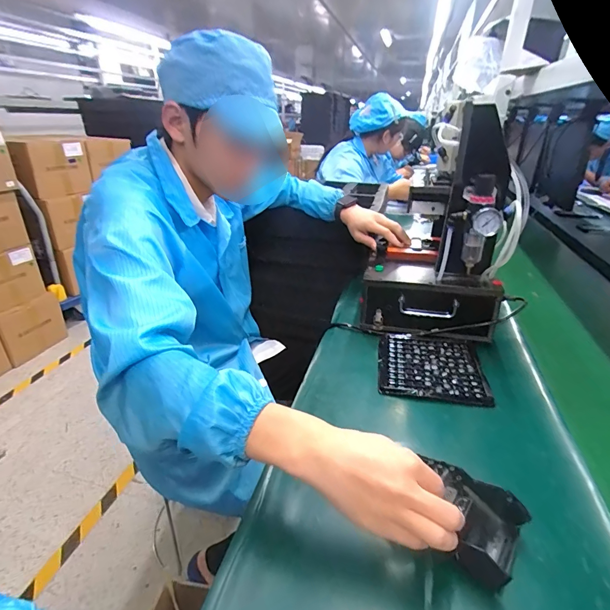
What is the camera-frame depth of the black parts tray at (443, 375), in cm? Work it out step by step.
Edge pixels: (377, 368), (487, 380)
Real size across the line of sight ≈ 18.0 cm
Size in pixels = √((487 − 377)² + (380 − 368)²) = 111 px
Focal length ≈ 370 px
Depth = focal length × real size ÷ size in pixels = 370 × 18.0 ÷ 111 = 60.0 cm
